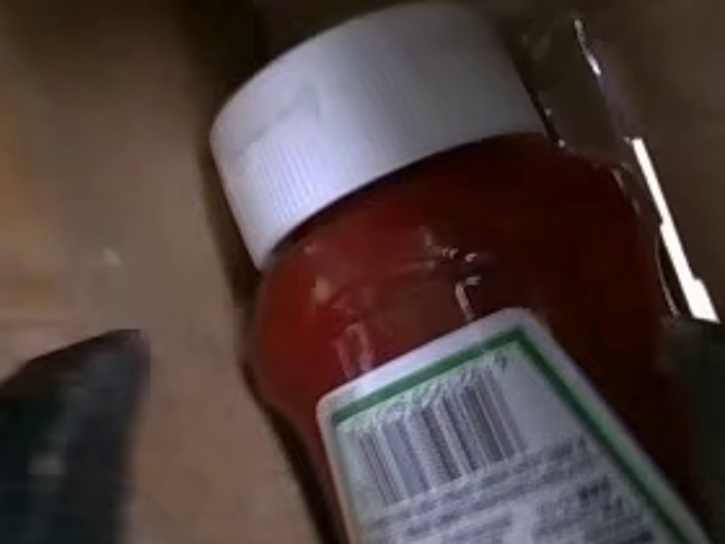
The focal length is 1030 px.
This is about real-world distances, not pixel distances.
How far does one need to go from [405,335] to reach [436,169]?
1.8 centimetres

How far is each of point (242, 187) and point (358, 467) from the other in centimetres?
3.5

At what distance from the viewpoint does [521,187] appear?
111mm

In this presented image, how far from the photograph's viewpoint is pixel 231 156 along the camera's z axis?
12.1 cm

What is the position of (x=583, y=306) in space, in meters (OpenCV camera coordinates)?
(0.023, 0.004, 0.107)

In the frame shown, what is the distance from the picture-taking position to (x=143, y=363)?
0.09m

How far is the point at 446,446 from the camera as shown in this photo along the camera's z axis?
0.350 feet

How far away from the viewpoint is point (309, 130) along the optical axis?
0.375 feet

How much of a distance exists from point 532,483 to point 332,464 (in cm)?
2.3

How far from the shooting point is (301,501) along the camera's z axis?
124 mm

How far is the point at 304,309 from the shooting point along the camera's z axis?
11.5 centimetres

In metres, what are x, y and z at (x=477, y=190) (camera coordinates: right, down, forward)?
(0.012, -0.009, 0.111)

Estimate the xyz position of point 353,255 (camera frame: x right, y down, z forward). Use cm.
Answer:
(-0.1, -0.2, 11.2)

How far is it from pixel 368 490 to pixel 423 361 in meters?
0.02

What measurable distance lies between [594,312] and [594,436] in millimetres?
13

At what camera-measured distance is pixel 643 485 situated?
102 millimetres

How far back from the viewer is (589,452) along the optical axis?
0.10 metres
